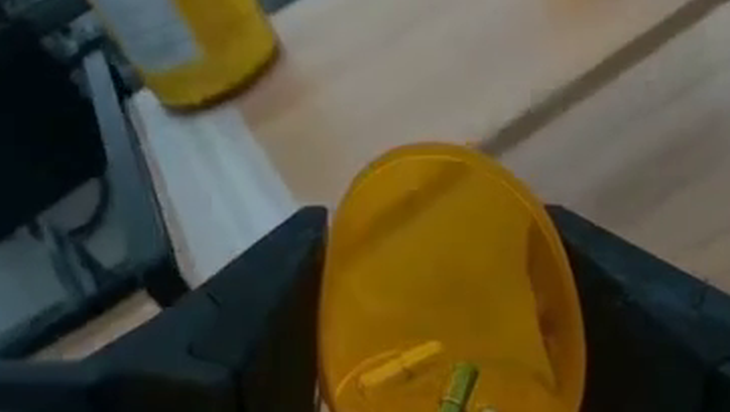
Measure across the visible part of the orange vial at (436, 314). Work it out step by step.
Physical size ~ 3.6 cm
Edges: (319, 314), (581, 314)
Apparent size = 581 - 319 = 262 px
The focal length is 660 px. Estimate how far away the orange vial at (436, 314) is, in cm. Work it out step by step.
Depth = focal length * physical size / apparent size = 660 * 3.6 / 262 = 9.1 cm
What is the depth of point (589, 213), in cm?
37.6
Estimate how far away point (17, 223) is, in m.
2.394
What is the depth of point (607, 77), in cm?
24.3
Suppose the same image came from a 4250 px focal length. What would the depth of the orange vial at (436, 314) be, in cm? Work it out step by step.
Depth = focal length * physical size / apparent size = 4250 * 3.6 / 262 = 58.4 cm
